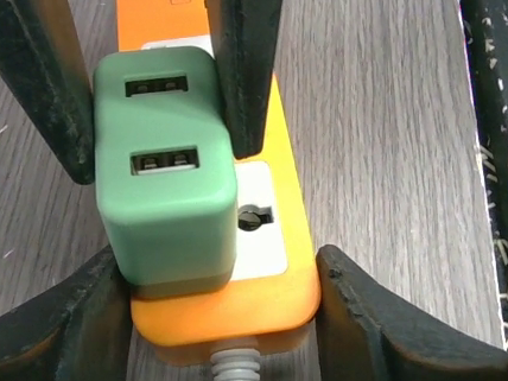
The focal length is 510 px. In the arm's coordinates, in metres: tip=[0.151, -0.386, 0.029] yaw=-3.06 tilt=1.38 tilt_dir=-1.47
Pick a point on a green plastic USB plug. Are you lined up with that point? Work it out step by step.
Green plastic USB plug: at (166, 184)
Spot straight below the gripper: (222, 254)
Offset right in the picture ≈ -0.005 m
Offset up in the picture ≈ -0.012 m, after correcting for the viewing angle (in raw pixels, the point is above the landing spot)
Picture right, in the arm's axes = (cos(yaw), sin(yaw)) = (cos(-3.06), sin(-3.06)) = (-0.997, -0.082)
Picture up, in the arm's axes = (-sin(yaw), cos(yaw)) = (0.082, -0.997)
Move = offset right × picture right + offset up × picture up = -0.005 × (-0.997, -0.082) + (-0.012) × (0.082, -0.997) = (0.004, 0.012) m
Target = tip + move = (0.151, -0.386) + (0.004, 0.012) = (0.155, -0.374) m
Distance to move = √(0.004² + 0.012²) = 0.013 m
Lined up (within 0.02 m)? 0.013 < 0.02, so yes
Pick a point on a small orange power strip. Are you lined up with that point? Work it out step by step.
Small orange power strip: at (261, 309)
Spot straight below the gripper: (222, 254)
Offset right in the picture ≈ 0.011 m
Offset up in the picture ≈ -0.022 m
Picture right, in the arm's axes = (cos(yaw), sin(yaw)) = (cos(-3.06), sin(-3.06)) = (-0.997, -0.082)
Picture up, in the arm's axes = (-sin(yaw), cos(yaw)) = (0.082, -0.997)
Move = offset right × picture right + offset up × picture up = 0.011 × (-0.997, -0.082) + (-0.022) × (0.082, -0.997) = (-0.013, 0.021) m
Target = tip + move = (0.151, -0.386) + (-0.013, 0.021) = (0.138, -0.365) m
Distance to move = √((-0.013)² + 0.021²) = 0.025 m
Lined up (within 0.02 m)? 0.025 ≥ 0.02, so no
